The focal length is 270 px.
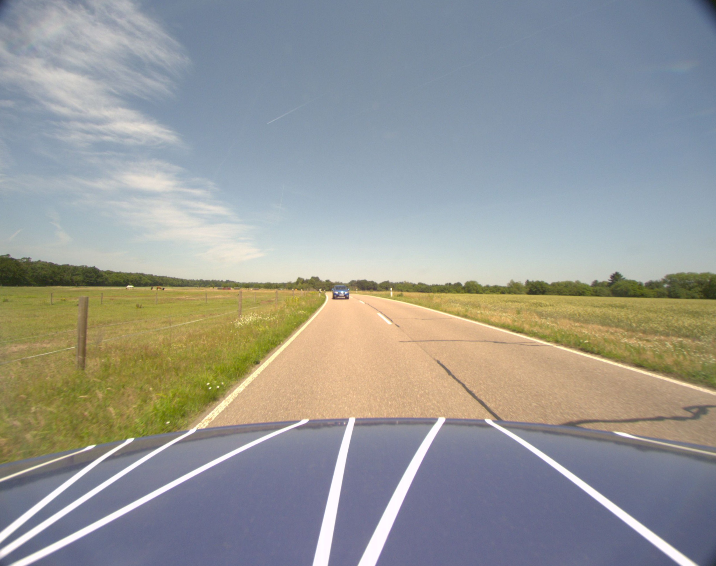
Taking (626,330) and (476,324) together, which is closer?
(476,324)

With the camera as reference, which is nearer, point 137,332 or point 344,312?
point 137,332

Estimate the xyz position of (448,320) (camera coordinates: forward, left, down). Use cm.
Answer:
(1183, -400, 164)

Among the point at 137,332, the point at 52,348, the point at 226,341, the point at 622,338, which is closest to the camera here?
the point at 226,341

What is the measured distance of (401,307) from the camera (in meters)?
18.6

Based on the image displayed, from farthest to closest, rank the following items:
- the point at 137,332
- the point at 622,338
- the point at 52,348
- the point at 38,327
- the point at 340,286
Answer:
1. the point at 340,286
2. the point at 38,327
3. the point at 137,332
4. the point at 622,338
5. the point at 52,348

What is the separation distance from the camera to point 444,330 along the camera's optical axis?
30.6ft

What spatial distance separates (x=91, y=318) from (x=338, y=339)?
20.9m

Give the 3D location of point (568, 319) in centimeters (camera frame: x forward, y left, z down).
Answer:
(1613, -1258, 218)

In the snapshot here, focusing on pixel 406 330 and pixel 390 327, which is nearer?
pixel 406 330

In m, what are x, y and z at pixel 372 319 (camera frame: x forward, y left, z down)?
(12.26, -0.64, 1.69)

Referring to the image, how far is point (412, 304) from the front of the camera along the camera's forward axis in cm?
2072

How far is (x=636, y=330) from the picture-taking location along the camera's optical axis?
11.8 m

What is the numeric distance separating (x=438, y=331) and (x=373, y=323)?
9.26 ft

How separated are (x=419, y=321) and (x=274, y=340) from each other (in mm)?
6843

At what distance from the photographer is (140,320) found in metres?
16.1

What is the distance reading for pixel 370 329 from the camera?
9689 millimetres

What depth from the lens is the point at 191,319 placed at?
16.4 metres

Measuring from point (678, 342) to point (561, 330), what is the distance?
183 inches

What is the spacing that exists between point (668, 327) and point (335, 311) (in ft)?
48.3

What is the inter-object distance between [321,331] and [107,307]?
29.1 m

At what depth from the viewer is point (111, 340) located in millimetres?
9579

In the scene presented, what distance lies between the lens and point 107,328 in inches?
519
